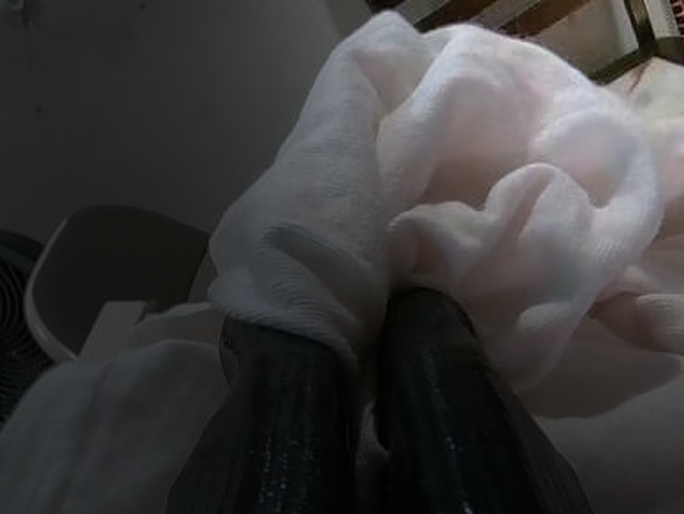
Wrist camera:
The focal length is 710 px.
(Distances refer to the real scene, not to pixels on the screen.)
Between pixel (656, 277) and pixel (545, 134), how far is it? about 0.036 meters
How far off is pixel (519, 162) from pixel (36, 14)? about 1.141 meters
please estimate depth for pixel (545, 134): about 0.111 meters
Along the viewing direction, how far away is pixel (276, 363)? about 0.071 meters
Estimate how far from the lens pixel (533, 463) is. about 0.063 meters
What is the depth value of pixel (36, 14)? about 1.087 meters
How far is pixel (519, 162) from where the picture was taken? about 0.113 meters
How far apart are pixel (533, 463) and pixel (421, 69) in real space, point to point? about 0.070 meters
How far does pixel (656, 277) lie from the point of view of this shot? about 0.125 meters
